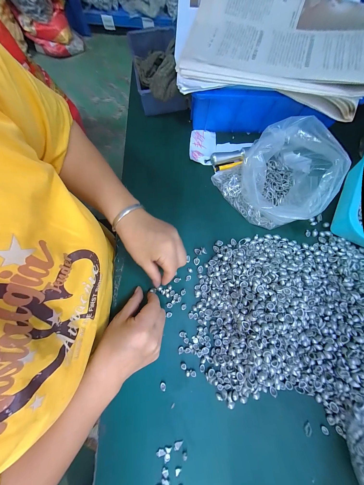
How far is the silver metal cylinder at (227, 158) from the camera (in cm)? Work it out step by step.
Edge pixels: (210, 160), (245, 152)
Physical size ~ 6.8 cm
Apparent size = sqrt((245 - 210)**2 + (160 - 152)**2) = 36 px
Focal length ~ 180 px
Depth = focal length * physical size / apparent size = 180 * 6.8 / 36 = 34.0 cm
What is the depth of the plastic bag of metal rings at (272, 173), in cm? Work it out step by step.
Edge pixels: (242, 216), (333, 135)
Physical size ~ 19.8 cm
Apparent size = sqrt((333 - 242)**2 + (216 - 135)**2) = 122 px
Depth = focal length * physical size / apparent size = 180 * 19.8 / 122 = 29.2 cm
